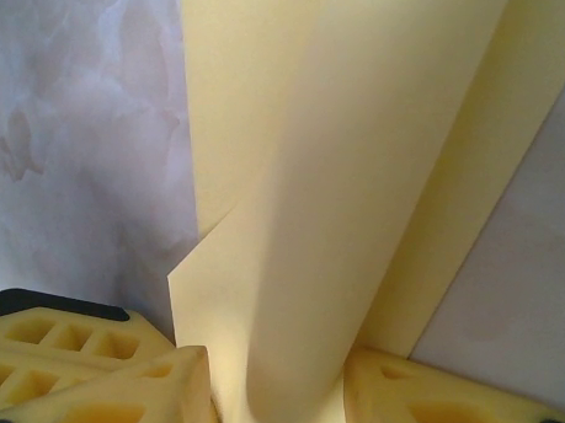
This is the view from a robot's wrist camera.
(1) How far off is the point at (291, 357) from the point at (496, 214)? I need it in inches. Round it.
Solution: approx. 2 in
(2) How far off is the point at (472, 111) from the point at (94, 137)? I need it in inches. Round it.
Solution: approx. 5 in
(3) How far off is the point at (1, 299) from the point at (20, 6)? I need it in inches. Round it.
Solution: approx. 4 in
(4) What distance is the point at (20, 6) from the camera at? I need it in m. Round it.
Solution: approx. 0.16 m
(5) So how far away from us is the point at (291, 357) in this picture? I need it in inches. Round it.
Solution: approx. 4 in
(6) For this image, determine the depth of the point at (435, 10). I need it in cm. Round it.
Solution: approx. 6 cm
